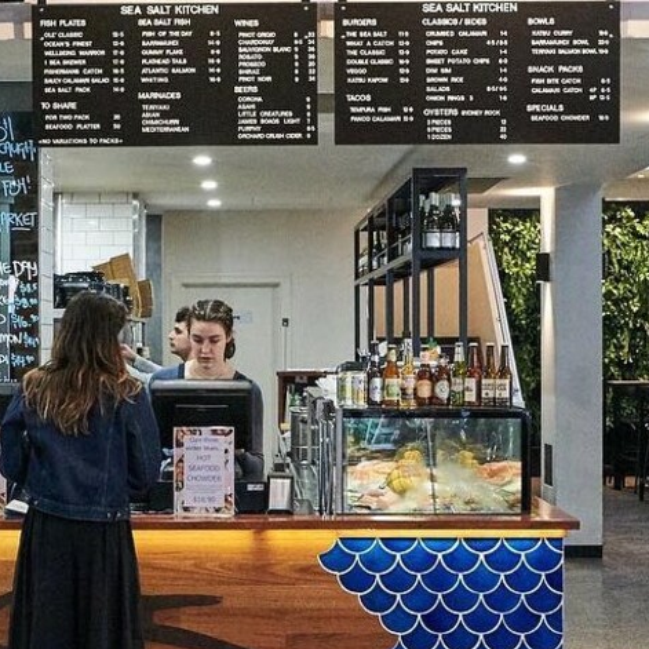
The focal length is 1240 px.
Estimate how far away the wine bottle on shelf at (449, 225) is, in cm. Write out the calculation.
Edges: (451, 195), (451, 249)
True size ≈ 31.6 cm
Size in the image = 249 - 195 = 54 px
Distance from the camera = focal length · true size / size in the image = 1240 · 31.6 / 54 = 725.6 cm
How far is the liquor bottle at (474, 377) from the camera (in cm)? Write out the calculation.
Edges: (474, 342), (472, 405)
True size ≈ 21.9 cm
Size in the image = √((474 - 472)² + (405 - 342)²) = 63 px
Distance from the camera = focal length · true size / size in the image = 1240 · 21.9 / 63 = 431.0 cm
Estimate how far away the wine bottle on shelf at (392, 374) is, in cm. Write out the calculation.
Edges: (392, 348), (392, 407)
True size ≈ 20.6 cm
Size in the image = 407 - 348 = 59 px
Distance from the camera = focal length · true size / size in the image = 1240 · 20.6 / 59 = 432.9 cm
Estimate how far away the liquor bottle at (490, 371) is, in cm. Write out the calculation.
Edges: (490, 344), (490, 404)
True size ≈ 21.1 cm
Size in the image = 404 - 344 = 60 px
Distance from the camera = focal length · true size / size in the image = 1240 · 21.1 / 60 = 436.1 cm
